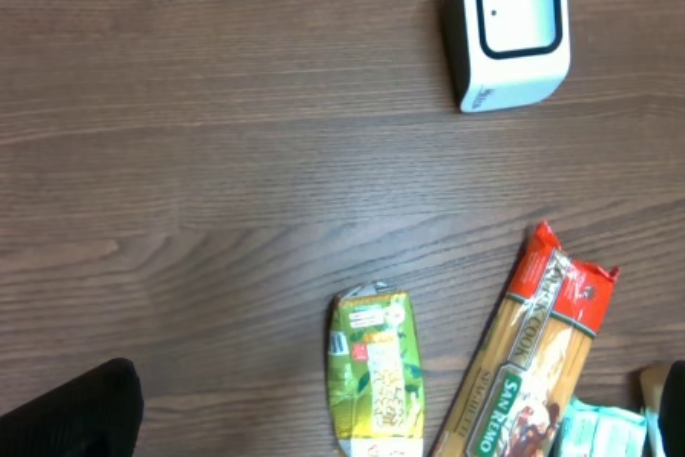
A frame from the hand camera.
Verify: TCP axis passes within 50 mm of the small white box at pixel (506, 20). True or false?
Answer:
false
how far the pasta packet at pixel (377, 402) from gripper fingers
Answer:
295 mm
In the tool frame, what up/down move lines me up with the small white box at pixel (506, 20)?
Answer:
35 mm up
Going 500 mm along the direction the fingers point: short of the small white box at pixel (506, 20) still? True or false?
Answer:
false
